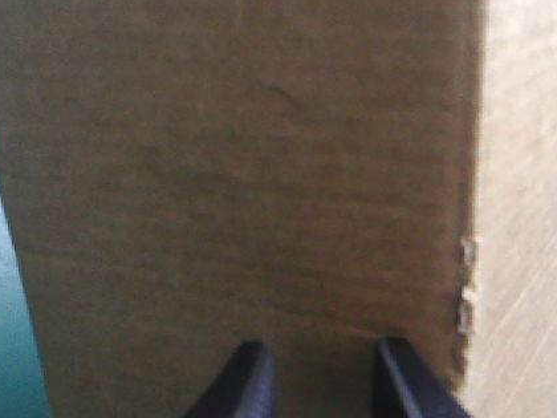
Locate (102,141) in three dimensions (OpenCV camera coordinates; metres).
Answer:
(-0.034, -0.013, 0.130)

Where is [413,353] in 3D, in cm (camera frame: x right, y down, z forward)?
(2.2, 2.4, 10.7)

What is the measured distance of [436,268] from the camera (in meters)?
0.11

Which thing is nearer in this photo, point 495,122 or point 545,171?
point 495,122

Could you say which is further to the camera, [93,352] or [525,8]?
[93,352]

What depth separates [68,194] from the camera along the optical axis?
5.48 inches

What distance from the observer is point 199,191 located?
0.407 feet

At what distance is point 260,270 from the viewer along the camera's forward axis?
124 mm

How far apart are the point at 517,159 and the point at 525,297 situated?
0.04 m

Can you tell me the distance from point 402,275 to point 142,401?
73 millimetres

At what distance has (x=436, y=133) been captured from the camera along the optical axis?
0.10 meters

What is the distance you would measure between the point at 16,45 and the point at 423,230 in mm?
86

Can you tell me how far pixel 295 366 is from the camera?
128 millimetres

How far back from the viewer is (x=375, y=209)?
10.9cm

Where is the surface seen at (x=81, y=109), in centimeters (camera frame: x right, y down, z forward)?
(-3.8, -1.9, 13.0)

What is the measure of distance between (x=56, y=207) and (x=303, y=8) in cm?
7.1

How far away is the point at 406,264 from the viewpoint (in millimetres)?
110

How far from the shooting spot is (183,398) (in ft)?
0.47

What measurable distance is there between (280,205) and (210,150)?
16mm

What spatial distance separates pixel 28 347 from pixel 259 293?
32.6 cm
